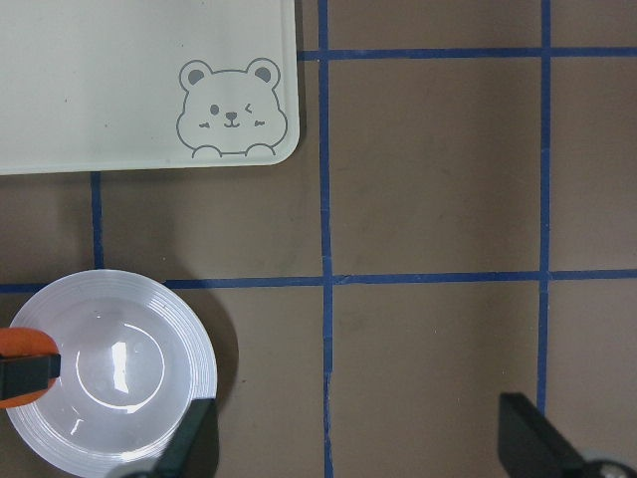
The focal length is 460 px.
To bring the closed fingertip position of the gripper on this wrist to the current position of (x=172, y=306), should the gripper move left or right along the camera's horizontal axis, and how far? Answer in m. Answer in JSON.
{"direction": "left", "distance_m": 0.163}

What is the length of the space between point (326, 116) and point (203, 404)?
0.396m

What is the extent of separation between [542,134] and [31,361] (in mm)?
524

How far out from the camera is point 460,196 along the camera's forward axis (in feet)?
1.645

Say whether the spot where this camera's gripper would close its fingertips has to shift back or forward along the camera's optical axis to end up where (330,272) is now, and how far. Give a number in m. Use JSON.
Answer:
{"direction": "forward", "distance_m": 0.345}

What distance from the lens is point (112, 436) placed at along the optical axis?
49.9cm

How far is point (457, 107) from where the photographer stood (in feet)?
1.620

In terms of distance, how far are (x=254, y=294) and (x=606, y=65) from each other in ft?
1.482

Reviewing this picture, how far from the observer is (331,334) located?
510mm

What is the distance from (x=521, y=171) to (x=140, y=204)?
1.347 ft

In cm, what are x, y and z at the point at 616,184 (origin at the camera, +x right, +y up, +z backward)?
(32.3, 5.9, -50.3)

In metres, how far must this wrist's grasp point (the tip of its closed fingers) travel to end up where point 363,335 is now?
0.356

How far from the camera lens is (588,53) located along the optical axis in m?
0.491

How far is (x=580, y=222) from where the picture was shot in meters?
0.505

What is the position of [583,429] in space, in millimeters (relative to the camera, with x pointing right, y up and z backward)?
(299, -217, -523)

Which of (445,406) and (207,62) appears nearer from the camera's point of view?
(207,62)

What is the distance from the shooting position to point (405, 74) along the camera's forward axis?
1.608 feet

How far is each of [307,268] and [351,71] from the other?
8.47 inches

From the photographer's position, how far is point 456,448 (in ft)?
1.714

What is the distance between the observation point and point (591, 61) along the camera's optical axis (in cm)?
49.2

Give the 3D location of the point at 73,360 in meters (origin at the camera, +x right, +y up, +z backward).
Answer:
(-0.268, -0.132, -0.500)

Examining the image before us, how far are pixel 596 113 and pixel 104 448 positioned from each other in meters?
0.639

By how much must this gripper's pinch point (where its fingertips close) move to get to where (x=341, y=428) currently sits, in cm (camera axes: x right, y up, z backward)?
(1.2, -15.5, -35.8)
